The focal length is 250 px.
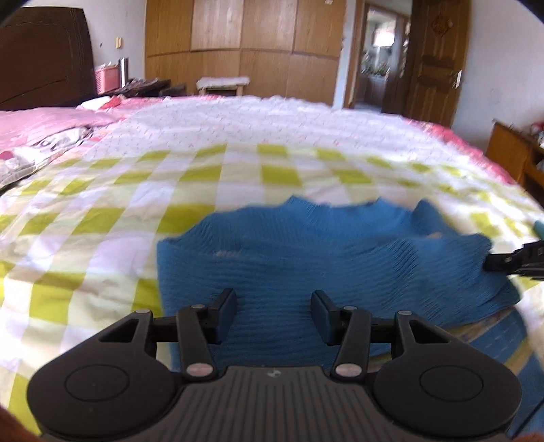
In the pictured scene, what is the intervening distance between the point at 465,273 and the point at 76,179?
1.862 ft

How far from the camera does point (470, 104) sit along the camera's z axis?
1.551m

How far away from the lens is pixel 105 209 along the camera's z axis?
0.851 ft

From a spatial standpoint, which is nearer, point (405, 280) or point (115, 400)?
point (115, 400)

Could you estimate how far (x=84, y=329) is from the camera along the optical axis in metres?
0.137

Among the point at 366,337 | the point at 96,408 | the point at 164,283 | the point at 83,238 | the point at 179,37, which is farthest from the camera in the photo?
the point at 179,37

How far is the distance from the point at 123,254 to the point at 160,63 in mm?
2214

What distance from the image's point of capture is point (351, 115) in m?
0.868

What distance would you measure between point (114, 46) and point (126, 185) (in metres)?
1.708

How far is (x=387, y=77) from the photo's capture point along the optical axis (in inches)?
130.34

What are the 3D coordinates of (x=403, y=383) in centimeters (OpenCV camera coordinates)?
(3.3, 3.7, 5.0)

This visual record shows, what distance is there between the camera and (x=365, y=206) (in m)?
0.288

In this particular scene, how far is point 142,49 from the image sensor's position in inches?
59.26

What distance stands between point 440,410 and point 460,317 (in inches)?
7.10

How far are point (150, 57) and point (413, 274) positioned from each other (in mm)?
2392

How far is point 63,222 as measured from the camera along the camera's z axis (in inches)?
9.19

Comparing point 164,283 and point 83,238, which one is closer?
point 164,283

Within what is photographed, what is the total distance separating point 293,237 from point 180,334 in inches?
6.47

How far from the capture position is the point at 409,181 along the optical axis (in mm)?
397

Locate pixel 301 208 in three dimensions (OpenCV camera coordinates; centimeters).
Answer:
(3.0, -2.9, 26.6)

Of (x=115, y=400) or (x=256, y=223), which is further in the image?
(x=256, y=223)

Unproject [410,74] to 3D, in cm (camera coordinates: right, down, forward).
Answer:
(163.6, -192.8, 223.8)

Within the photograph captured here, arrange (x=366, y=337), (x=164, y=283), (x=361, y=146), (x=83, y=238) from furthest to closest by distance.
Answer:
(x=361, y=146) > (x=83, y=238) > (x=164, y=283) > (x=366, y=337)
